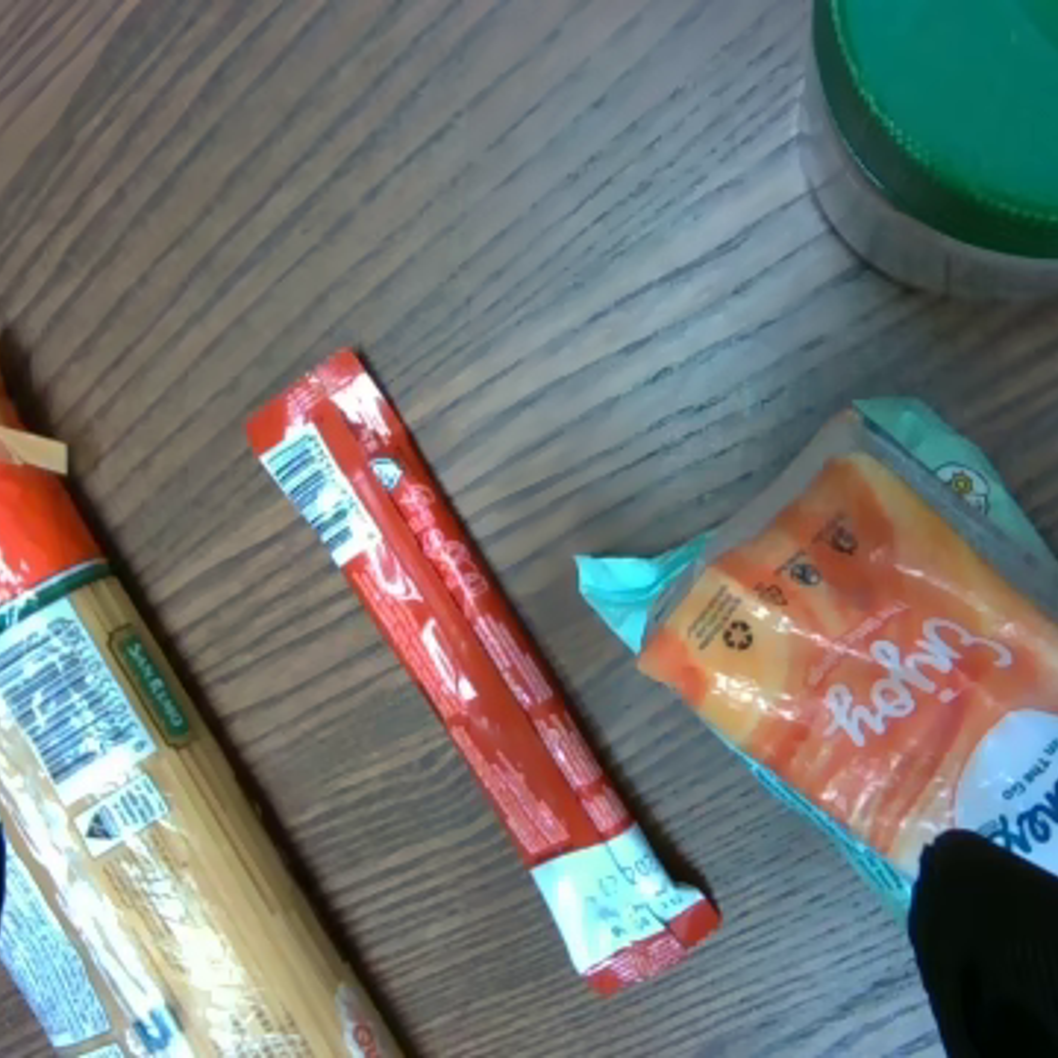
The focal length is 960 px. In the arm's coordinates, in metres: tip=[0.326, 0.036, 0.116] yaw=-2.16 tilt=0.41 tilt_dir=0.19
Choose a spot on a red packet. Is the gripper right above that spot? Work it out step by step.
Red packet: pixel (330, 439)
Where the gripper would land: (613, 626)
Error right in the picture ≈ -0.068 m
Error up in the picture ≈ 0.037 m
Picture right, in the arm's axes = (cos(yaw), sin(yaw)) = (cos(-2.16), sin(-2.16)) = (-0.556, -0.831)
Picture up, in the arm's axes = (-sin(yaw), cos(yaw)) = (0.831, -0.556)
Move = error right × picture right + error up × picture up = -0.068 × (-0.556, -0.831) + 0.037 × (0.831, -0.556) = (0.069, 0.036) m
New position = tip + move = (0.326, 0.036) + (0.069, 0.036) = (0.395, 0.072) m
Length of the move = √(0.069² + 0.036²) = 0.078 m
Lined up (within 0.02 m)? 0.078 ≥ 0.02, so no
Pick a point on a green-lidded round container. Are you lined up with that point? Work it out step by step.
Green-lidded round container: pixel (1047, 133)
Where the gripper would land: (613, 626)
Error right in the picture ≈ 0.056 m
Error up in the picture ≈ 0.077 m
Picture right, in the arm's axes = (cos(yaw), sin(yaw)) = (cos(-2.16), sin(-2.16)) = (-0.556, -0.831)
Picture up, in the arm's axes = (-sin(yaw), cos(yaw)) = (0.831, -0.556)
Move = error right × picture right + error up × picture up = 0.056 × (-0.556, -0.831) + 0.077 × (0.831, -0.556) = (0.033, -0.089) m
New position = tip + move = (0.326, 0.036) + (0.033, -0.089) = (0.359, -0.053) m
Length of the move = √(0.033² + (-0.089)²) = 0.095 m
Lined up (within 0.02 m)? 0.095 ≥ 0.02, so no
